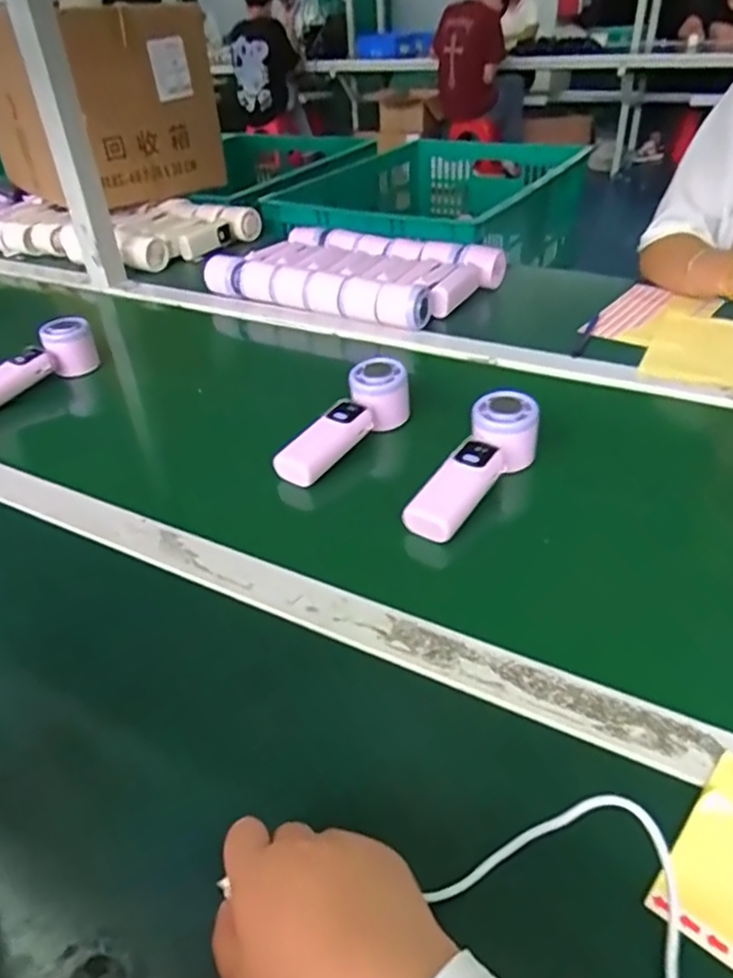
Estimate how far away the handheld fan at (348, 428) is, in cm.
64.5
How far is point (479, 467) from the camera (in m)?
0.537
